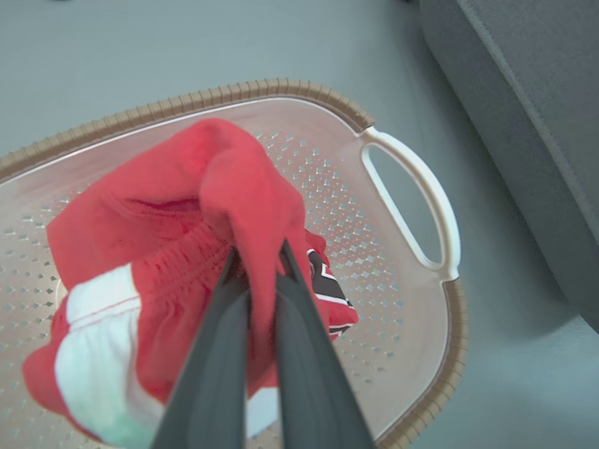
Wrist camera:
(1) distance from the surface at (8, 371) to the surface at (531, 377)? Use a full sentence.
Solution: The straight-line distance between the surface at (8, 371) and the surface at (531, 377) is 54.7 cm.
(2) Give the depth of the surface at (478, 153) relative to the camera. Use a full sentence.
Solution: The range from the camera to the surface at (478, 153) is 44.4 cm.
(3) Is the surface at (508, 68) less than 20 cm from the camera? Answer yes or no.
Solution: No.
